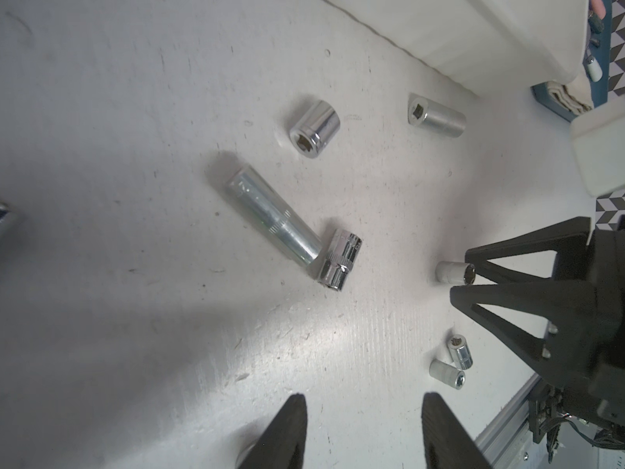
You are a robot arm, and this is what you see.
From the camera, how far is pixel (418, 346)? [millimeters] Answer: It's 191 millimeters away.
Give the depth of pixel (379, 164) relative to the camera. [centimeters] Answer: The depth is 16.9 centimeters.
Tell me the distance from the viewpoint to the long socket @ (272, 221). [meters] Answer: Looks like 0.118 meters.
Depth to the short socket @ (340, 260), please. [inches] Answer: Its depth is about 5.4 inches.
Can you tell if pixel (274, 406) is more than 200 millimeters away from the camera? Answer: No
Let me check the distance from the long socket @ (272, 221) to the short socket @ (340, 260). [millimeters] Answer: approx 41 millimeters
